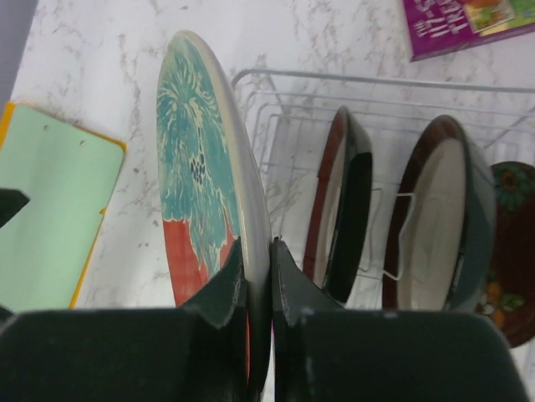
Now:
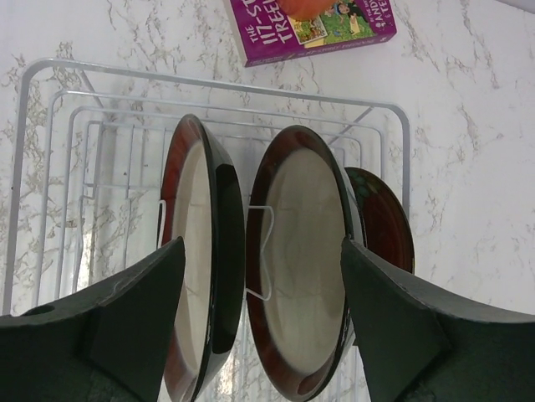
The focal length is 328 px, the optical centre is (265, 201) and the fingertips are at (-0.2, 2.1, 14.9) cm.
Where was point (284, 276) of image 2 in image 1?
[420, 263]
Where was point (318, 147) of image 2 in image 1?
[459, 137]
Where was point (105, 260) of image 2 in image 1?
[270, 224]
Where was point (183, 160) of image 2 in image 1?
[337, 148]
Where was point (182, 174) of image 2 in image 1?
[336, 160]
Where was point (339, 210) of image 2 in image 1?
[464, 198]
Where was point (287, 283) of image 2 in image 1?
[422, 269]
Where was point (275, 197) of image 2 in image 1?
[422, 186]
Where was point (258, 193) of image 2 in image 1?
[407, 182]
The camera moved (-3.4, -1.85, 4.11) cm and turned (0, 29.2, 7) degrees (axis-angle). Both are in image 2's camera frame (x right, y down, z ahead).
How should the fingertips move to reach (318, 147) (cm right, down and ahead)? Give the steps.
Match in image 1: (459, 137)
Lens distortion: small
With the camera's turn undone = (459, 137) rotated by (0, -29.2, -7) degrees = (266, 135)
Parallax in x = 266 − 318 = -52 px
Pixels from centre = 266 − 265 = 1 px
Depth = (focal length × move right − pixels from centre × move ahead) ÷ parallax = (328 × (-3.4) − 1 × 4.11) ÷ (-52) = (-1115.2 − 4.11) ÷ (-52) = -1119.31 ÷ (-52) = 21.5 cm
Right of the camera = (x − centre x) × depth ÷ focal length = (318 − 265) × 21.5 ÷ 328 = 3.5 cm
Down from the camera = (y − centre y) × depth ÷ focal length = (147 − 201) × 21.5 ÷ 328 = -3.5 cm
From the fingertips = (right, down, depth) − fingertips = (3.5, -3.5, 21.5) − (-0.2, 2.1, 14.9) = (3.7, -5.6, 6.6) cm
Is that point where the fingertips would close? no
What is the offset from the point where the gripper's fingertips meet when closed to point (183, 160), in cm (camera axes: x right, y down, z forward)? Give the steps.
Match in image 1: (337, 148)
Lens distortion: small
With the camera's turn undone = (337, 148) rotated by (0, -29.2, -7) degrees = (159, 149)
Parallax in x = 159 − 183 = -24 px
Pixels from centre = 159 − 265 = -106 px
Depth = (focal length × move right − pixels from centre × move ahead) ÷ parallax = (328 × (-3.4) − (-106) × 4.11) ÷ (-24) = (-1115.2 − (-435.66)) ÷ (-24) = -679.54 ÷ (-24) = 28.3 cm
Right of the camera = (x − centre x) × depth ÷ focal length = (183 − 265) × 28.3 ÷ 328 = -7.1 cm
Down from the camera = (y − centre y) × depth ÷ focal length = (160 − 201) × 28.3 ÷ 328 = -3.5 cm
From the fingertips = (right, down, depth) − fingertips = (-7.1, -3.5, 28.3) − (-0.2, 2.1, 14.9) = (-6.9, -5.6, 13.4) cm
Is that point where the fingertips would close? no
